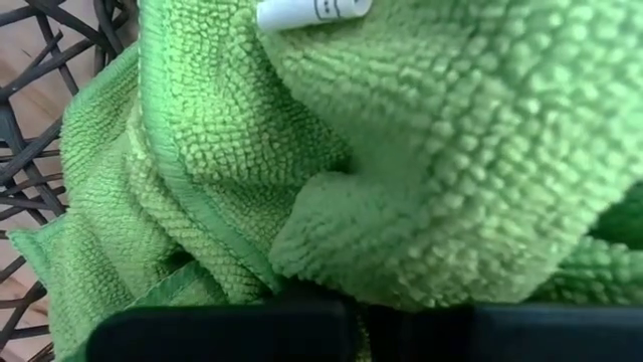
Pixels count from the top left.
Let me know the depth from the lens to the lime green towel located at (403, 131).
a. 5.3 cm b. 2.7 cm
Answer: a.
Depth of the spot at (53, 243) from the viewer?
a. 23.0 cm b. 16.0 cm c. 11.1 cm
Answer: c.
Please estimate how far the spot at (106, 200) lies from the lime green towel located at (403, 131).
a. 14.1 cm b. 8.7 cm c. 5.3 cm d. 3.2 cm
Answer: b.
